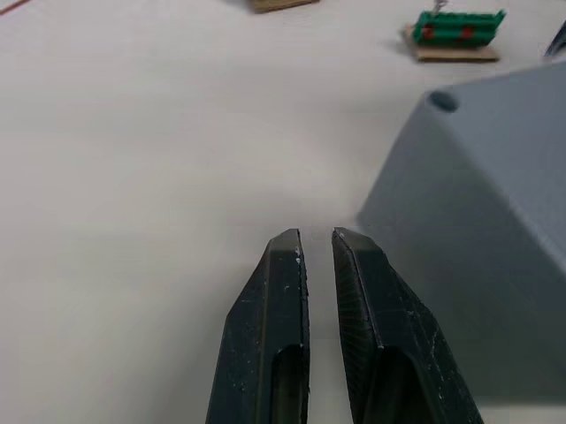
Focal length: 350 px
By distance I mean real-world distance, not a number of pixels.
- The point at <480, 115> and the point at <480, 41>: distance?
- Approx. 6.0 in
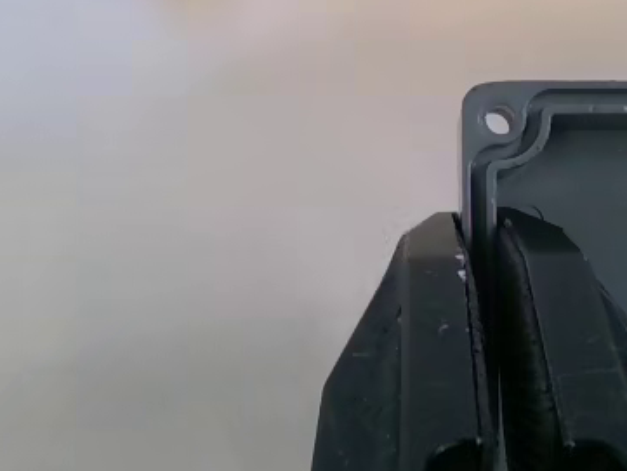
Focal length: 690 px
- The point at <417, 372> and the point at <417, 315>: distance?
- Approx. 0.3 in
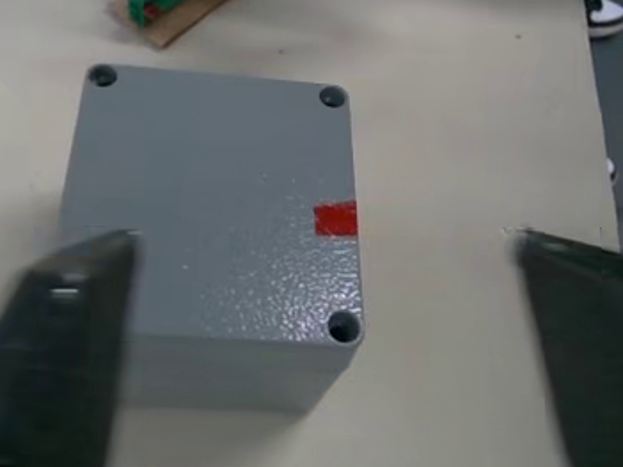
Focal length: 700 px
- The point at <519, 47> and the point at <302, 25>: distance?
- Approx. 3.7 in
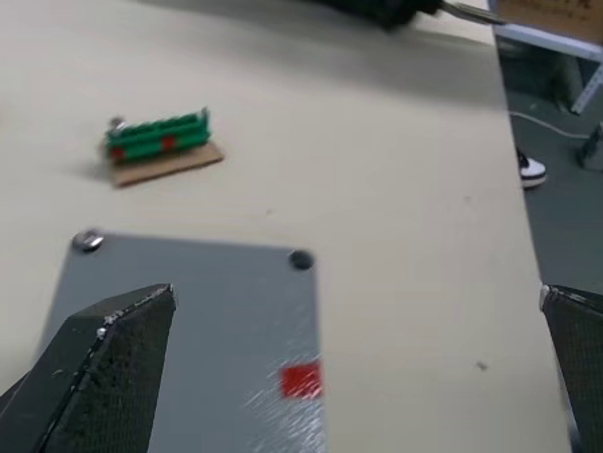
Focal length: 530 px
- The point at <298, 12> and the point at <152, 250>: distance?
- Approx. 10.1 in
